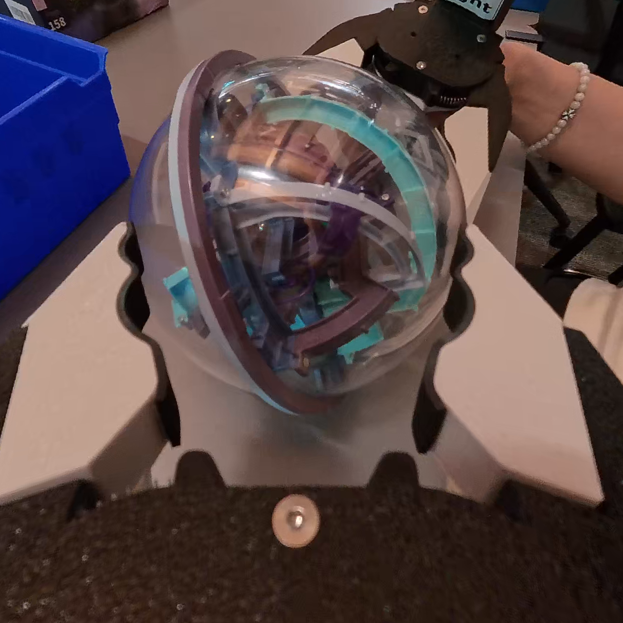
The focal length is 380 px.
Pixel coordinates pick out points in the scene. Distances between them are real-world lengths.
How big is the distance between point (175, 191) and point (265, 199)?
0.086ft

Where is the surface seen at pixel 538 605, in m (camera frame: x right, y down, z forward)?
(0.025, 0.032, 0.049)

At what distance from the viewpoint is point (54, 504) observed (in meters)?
0.059

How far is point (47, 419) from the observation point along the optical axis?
0.223ft

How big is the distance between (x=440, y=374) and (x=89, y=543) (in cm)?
6.1

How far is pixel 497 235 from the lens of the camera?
0.299m

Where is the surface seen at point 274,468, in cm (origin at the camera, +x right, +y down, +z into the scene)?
(-2.0, 8.0, 21.7)

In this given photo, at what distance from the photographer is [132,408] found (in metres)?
0.070

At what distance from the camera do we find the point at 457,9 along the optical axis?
0.215m

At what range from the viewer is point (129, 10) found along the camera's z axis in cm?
40.2

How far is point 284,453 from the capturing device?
8.69 inches

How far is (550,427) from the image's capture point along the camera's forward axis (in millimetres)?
71

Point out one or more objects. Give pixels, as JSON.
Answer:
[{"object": "clear maze ball", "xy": [306, 235]}]
